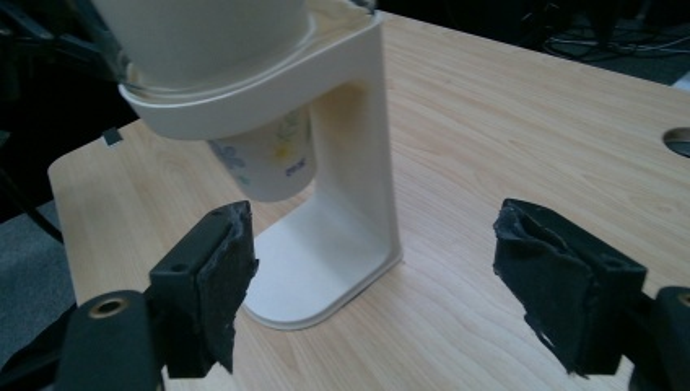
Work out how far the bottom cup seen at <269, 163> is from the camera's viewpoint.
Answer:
19.1 cm
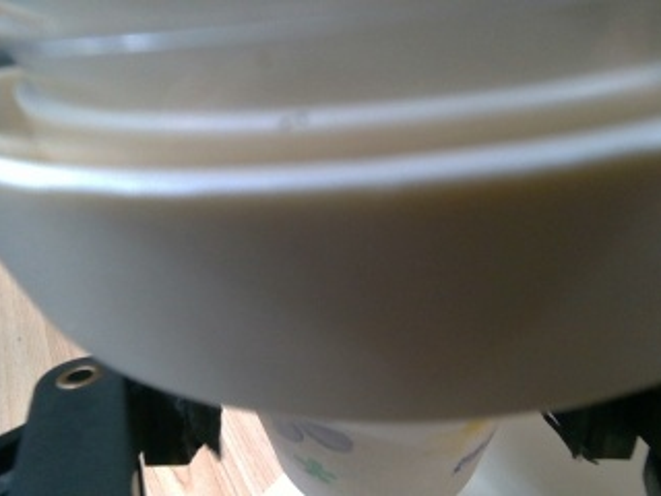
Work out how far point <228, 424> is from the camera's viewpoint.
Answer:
22.2 cm
